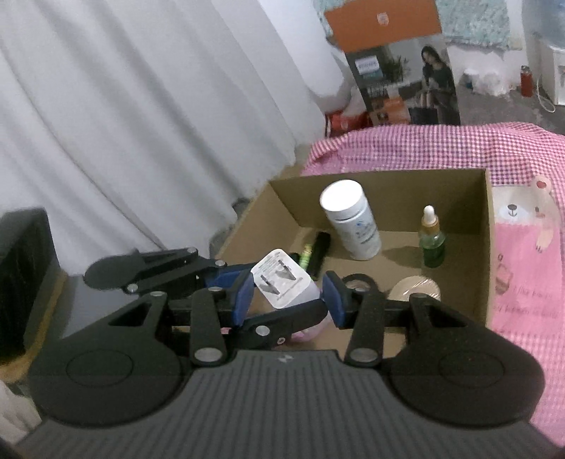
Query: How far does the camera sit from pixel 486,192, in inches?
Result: 9.1 in
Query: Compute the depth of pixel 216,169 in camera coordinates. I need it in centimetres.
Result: 136.6 cm
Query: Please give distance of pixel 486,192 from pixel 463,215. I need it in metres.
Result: 0.068 m
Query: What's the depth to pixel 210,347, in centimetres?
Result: 6.2 cm
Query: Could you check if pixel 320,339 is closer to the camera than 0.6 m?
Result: yep
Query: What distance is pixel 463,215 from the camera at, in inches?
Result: 11.5 in
